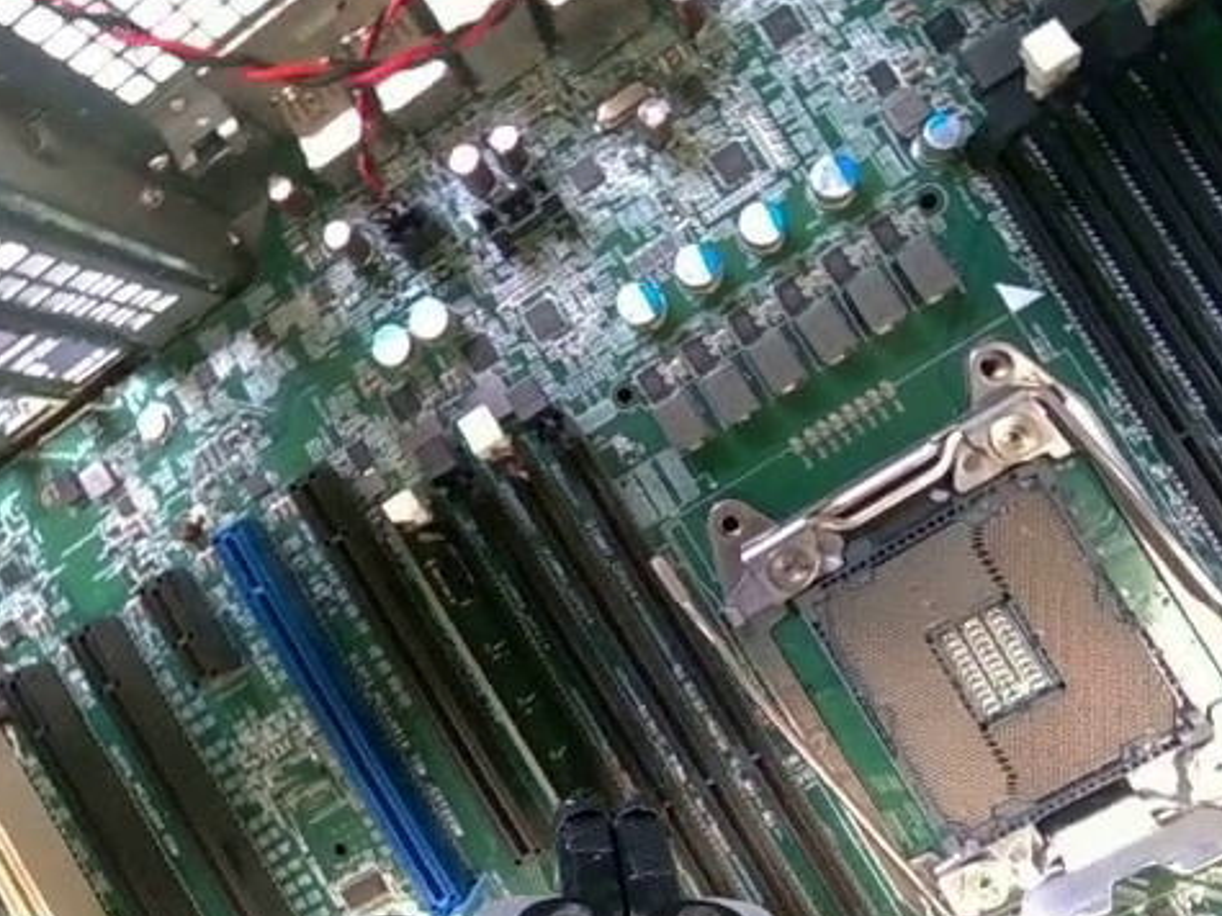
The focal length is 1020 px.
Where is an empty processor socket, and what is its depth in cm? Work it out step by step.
Position in the image: (999, 667)
Edges: (916, 528), (1079, 793)
Size in pixels = √((1079 − 916)² + (793 − 528)²) = 311 px
Real size ≈ 5.8 cm
Depth = focal length × real size / size in pixels = 1020 × 5.8 / 311 = 19.0 cm
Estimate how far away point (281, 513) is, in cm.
21.6
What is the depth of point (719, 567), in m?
0.20
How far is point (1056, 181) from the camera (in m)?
0.18
